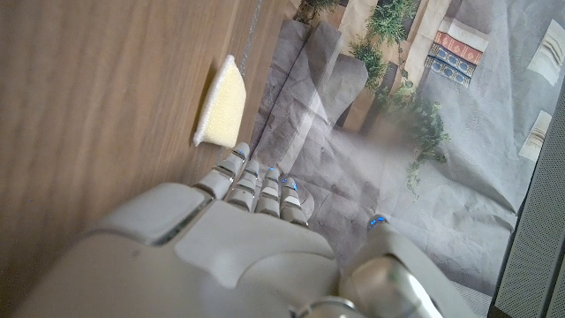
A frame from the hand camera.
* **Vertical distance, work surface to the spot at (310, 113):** 137 mm
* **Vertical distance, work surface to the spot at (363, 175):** 329 mm
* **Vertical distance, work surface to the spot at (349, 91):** 224 mm
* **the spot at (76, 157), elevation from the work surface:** 0 mm
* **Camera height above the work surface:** 79 mm
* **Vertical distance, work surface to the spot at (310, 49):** 89 mm
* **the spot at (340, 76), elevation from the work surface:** 188 mm
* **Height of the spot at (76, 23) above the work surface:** 0 mm
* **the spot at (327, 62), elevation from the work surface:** 144 mm
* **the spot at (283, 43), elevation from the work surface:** 16 mm
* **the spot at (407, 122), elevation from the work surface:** 397 mm
